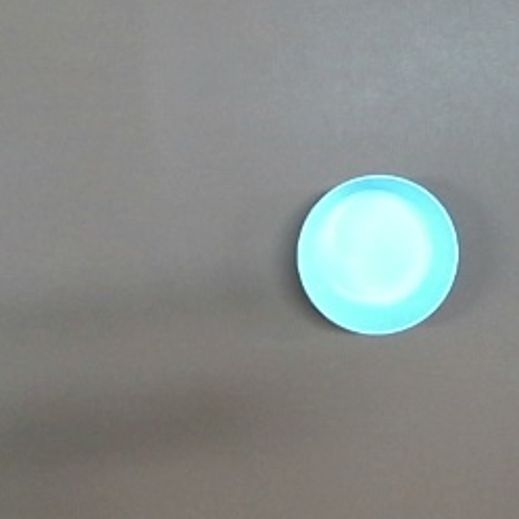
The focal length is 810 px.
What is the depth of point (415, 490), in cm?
67.5
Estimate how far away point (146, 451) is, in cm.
67.6
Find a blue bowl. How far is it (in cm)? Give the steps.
Position in the image: (376, 255)
Endpoints: (297, 255), (457, 255)
Span in the image = 457 - 297 = 160 px
True span: about 12.2 cm
Distance from the camera = focal length * true span / span in the image = 810 * 12.2 / 160 = 61.8 cm
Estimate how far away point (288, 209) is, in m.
0.64
